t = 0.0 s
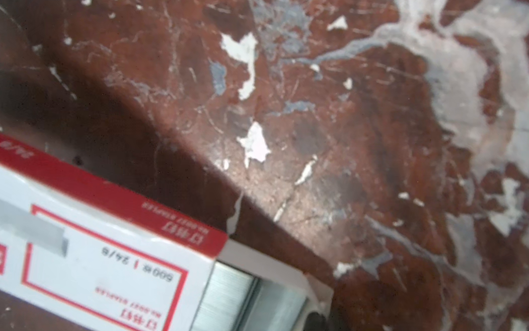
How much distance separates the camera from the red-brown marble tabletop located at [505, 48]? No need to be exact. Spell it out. six centimetres
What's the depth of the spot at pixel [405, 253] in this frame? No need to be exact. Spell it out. nine centimetres
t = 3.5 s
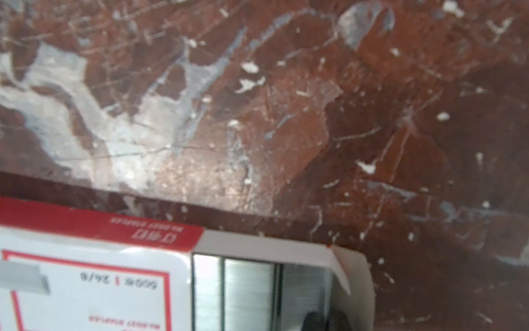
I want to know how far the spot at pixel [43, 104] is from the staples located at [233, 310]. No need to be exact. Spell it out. seven centimetres
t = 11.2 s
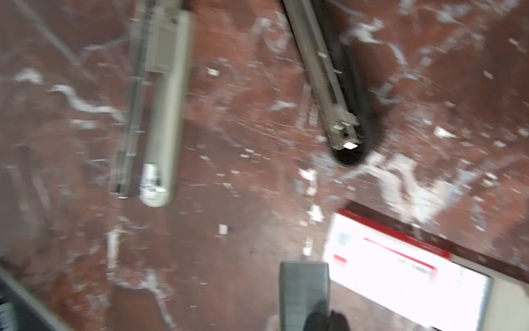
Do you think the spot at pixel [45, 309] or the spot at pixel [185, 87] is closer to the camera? the spot at pixel [185, 87]
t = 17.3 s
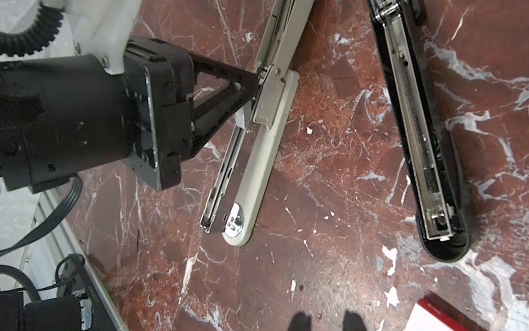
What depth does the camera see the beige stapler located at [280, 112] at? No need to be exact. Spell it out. twenty-nine centimetres
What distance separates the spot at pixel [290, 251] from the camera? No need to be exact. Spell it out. twenty-eight centimetres
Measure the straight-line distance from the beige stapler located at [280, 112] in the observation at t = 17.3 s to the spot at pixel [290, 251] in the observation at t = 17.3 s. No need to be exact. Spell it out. eleven centimetres
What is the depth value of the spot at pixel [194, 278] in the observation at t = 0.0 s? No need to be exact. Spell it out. ten centimetres
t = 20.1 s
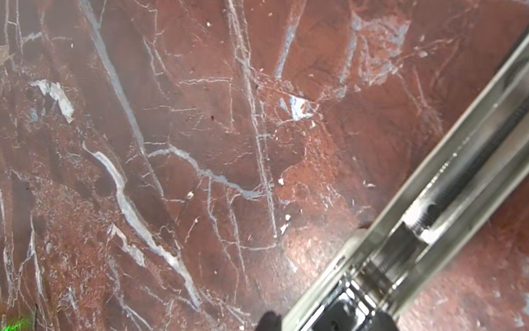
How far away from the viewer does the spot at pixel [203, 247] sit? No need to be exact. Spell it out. nineteen centimetres
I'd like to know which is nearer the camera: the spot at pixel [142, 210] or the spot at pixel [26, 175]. the spot at pixel [142, 210]
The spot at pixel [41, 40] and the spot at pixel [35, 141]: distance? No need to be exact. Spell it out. seven centimetres
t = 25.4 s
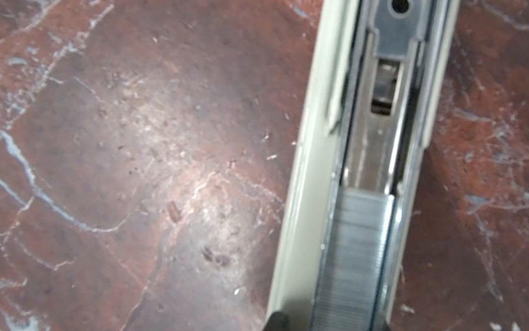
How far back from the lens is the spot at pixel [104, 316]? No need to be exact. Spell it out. twelve centimetres
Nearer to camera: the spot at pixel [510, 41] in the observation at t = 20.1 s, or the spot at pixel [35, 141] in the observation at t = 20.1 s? the spot at pixel [510, 41] in the observation at t = 20.1 s
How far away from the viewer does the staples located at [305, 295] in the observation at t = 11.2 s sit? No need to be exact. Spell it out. nine centimetres
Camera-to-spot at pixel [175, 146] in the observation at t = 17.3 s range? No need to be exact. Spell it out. nineteen centimetres
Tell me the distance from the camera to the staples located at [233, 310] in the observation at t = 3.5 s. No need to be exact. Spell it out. nine centimetres
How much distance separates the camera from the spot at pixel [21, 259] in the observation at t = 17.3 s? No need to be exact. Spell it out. seventy-six centimetres
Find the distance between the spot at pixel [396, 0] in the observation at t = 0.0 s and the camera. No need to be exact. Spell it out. seven centimetres
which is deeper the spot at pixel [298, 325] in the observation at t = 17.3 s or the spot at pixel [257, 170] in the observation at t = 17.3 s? the spot at pixel [257, 170] in the observation at t = 17.3 s
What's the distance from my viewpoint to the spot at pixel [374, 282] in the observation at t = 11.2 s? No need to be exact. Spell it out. twenty centimetres
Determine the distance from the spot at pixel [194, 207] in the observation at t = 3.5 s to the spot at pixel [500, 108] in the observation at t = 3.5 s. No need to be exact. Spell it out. eight centimetres
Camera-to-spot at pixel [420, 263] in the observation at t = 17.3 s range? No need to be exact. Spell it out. twenty centimetres
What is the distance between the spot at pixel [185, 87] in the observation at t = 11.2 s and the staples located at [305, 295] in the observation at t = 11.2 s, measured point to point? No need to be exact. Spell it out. twenty-two centimetres
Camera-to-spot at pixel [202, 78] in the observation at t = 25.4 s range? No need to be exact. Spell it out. ten centimetres
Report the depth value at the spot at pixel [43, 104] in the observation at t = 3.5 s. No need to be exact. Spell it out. nine centimetres
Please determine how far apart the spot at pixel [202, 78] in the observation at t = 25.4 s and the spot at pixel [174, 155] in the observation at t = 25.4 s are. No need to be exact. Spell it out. two centimetres
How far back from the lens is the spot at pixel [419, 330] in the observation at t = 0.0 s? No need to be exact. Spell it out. nine centimetres
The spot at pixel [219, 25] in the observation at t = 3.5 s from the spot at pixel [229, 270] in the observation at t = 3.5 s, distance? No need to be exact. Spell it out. five centimetres
